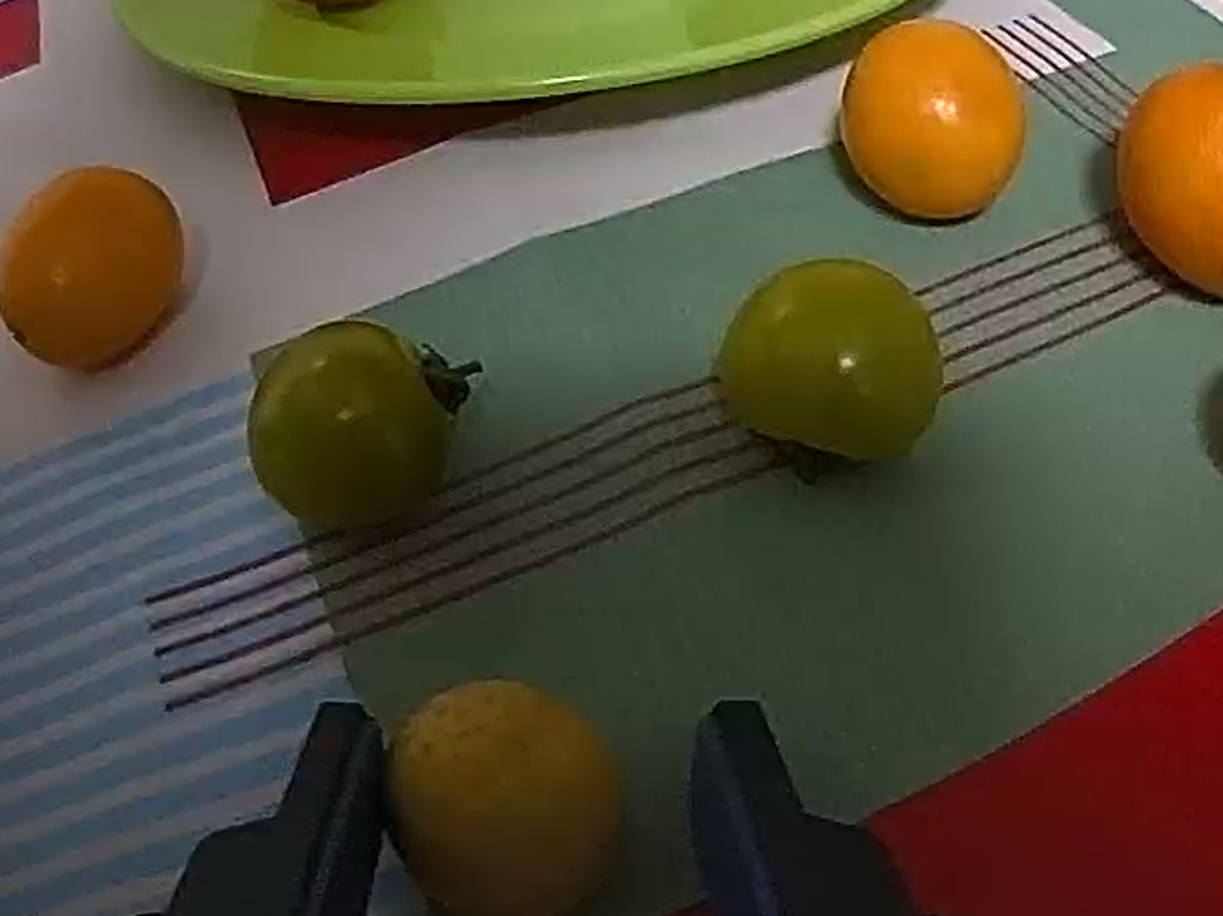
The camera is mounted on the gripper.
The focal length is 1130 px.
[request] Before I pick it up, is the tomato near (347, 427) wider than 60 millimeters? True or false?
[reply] False.
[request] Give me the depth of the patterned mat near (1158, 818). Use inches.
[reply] 4 inches.
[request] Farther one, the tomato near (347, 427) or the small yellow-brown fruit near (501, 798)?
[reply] The tomato.
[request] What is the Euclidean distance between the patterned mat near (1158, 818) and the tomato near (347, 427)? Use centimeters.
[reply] 11 centimeters.
